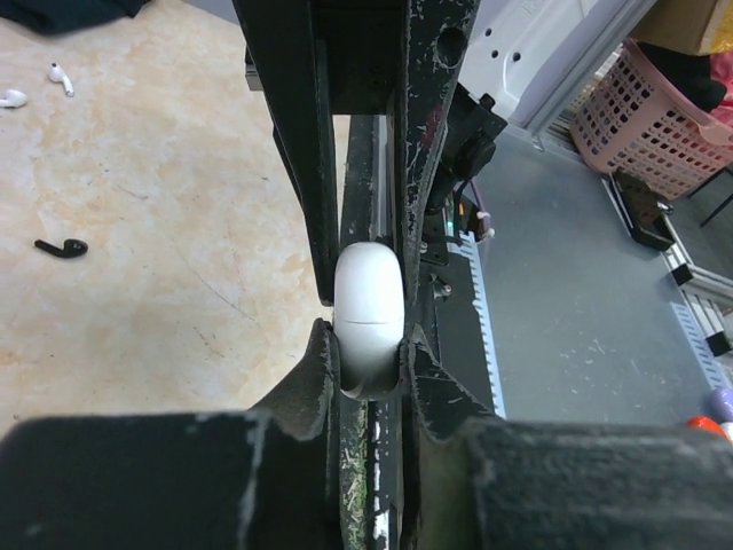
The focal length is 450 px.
Would you say the spot at pixel (338, 91) is behind the spot at pixel (62, 246), depth-wise, from the camera's view? Yes or no?
no

So how much further back is the spot at pixel (581, 178) than the spot at pixel (455, 146), then? (Unit: centimetres) Use a full sentence.
Along the optical axis, the spot at pixel (581, 178) is offset behind the spot at pixel (455, 146) by 36.0 centimetres.

I need to know which of the spot at pixel (462, 193) and the spot at pixel (432, 417) is farther from the camera. Use a full sentence.
Of the spot at pixel (462, 193) and the spot at pixel (432, 417), the one with the larger depth is the spot at pixel (462, 193).

